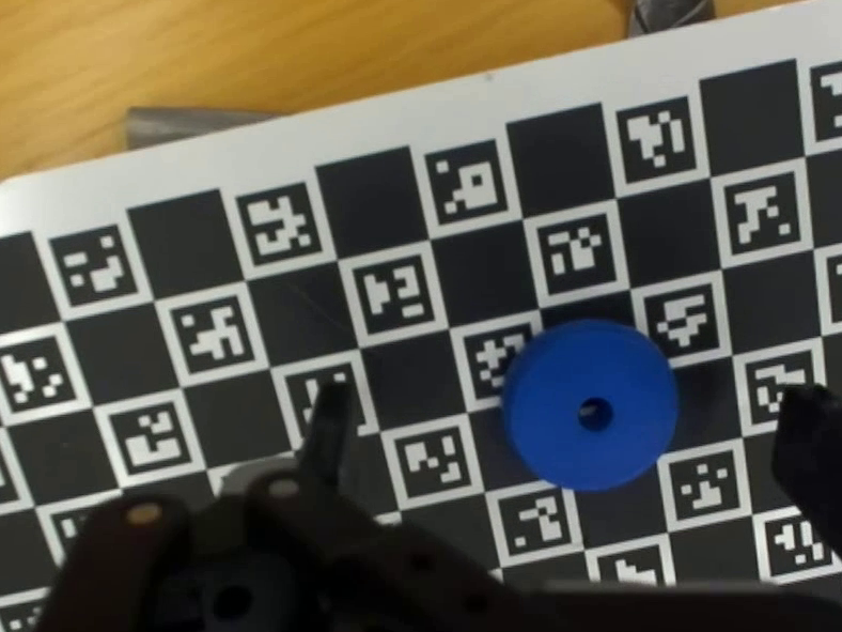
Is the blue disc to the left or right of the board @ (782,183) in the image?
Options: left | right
left
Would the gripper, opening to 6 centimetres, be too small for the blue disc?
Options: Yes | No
No
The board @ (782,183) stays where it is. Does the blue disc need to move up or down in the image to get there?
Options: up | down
up
